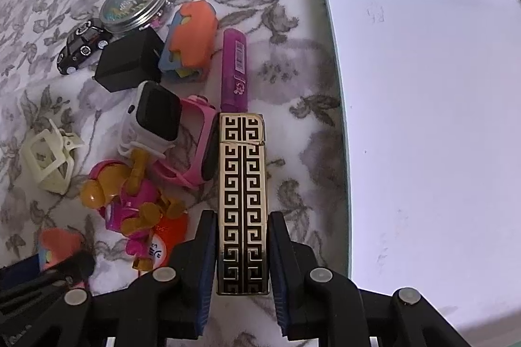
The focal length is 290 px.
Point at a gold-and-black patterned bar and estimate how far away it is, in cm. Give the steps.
Pixel: (242, 216)
Edge pixels: (219, 204), (266, 203)
Size in pixels = √((266 - 219)² + (204 - 203)²) = 47 px
True size ≈ 1.9 cm
Depth = focal length × true size / size in pixels = 290 × 1.9 / 47 = 11.7 cm
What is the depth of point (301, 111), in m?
0.185
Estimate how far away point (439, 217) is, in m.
0.137
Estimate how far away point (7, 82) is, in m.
0.311
